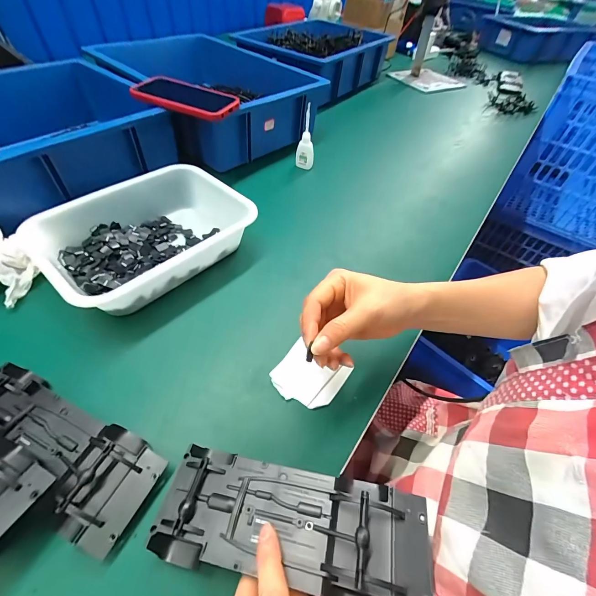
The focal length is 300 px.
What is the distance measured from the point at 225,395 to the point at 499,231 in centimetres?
132.6

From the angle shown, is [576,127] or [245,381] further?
[576,127]

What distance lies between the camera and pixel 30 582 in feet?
0.712

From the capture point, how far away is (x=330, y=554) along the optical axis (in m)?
0.201

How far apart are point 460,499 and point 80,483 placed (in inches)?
11.51

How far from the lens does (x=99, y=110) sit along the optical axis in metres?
0.664

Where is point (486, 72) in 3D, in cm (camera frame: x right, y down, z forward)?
(73.8, -88.3, 117.9)

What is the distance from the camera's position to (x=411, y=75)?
3.634 feet

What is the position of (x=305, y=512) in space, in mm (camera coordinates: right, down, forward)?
(5, 156, 219)

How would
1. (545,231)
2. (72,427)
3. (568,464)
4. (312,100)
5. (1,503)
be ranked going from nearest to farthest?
(568,464) < (1,503) < (72,427) < (312,100) < (545,231)

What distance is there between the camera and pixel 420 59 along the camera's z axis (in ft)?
3.975

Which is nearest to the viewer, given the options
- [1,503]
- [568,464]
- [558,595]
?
[558,595]

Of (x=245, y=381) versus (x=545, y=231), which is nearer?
(x=245, y=381)

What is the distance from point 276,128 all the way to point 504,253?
3.699ft

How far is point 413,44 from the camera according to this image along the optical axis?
56.24 inches

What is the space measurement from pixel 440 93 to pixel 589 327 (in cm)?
115.1

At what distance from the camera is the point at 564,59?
1.344 m

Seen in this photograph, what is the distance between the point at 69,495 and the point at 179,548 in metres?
0.093

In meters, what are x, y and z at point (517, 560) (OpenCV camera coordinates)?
(0.133, 0.159, 0.182)

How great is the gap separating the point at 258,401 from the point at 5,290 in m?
0.329

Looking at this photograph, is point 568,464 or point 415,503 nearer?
point 568,464

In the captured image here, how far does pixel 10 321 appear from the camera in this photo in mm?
343

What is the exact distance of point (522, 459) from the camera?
0.202m
